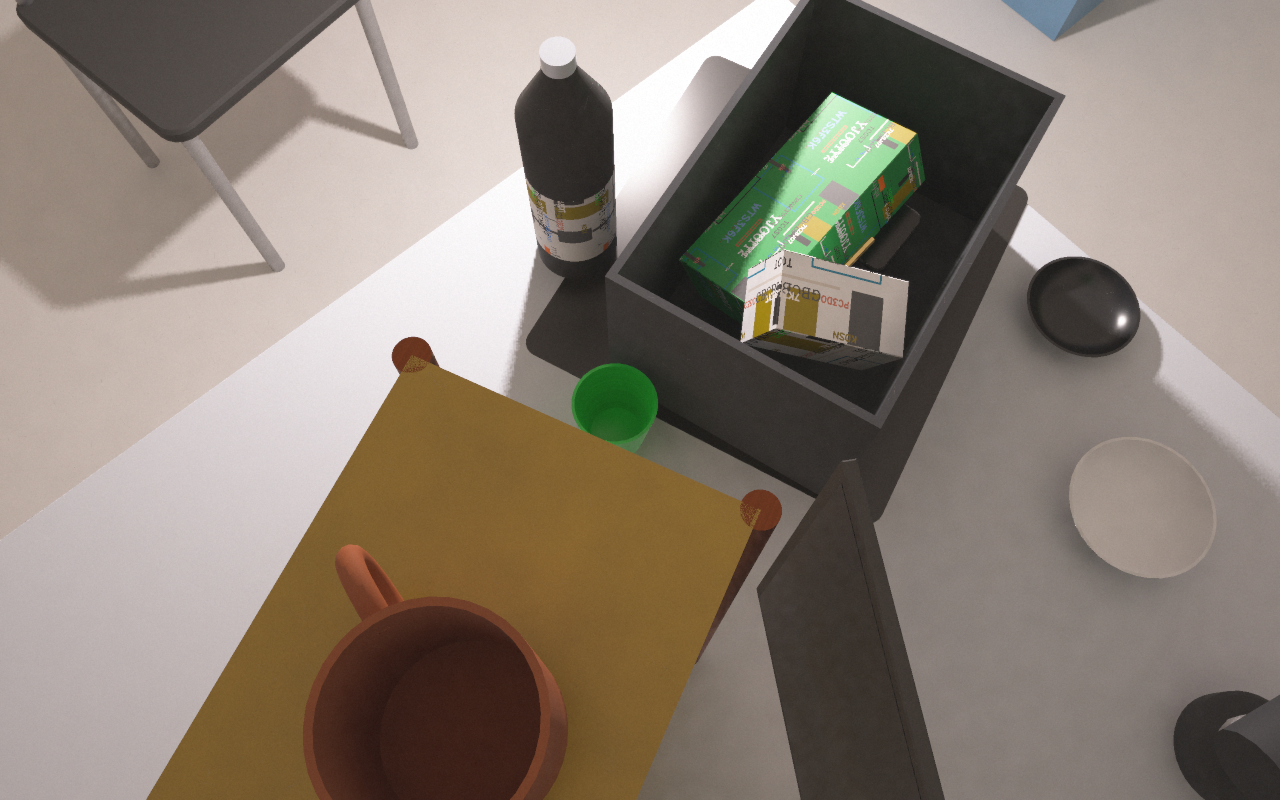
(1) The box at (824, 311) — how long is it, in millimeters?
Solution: Probably 139 millimetres.
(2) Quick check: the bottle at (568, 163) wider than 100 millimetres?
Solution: No
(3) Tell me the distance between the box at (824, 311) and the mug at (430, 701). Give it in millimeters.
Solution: About 529 millimetres.
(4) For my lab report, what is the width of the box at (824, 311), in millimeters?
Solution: About 85 millimetres, judging by the image.
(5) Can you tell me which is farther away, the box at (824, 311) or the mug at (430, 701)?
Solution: I'd go with the box.
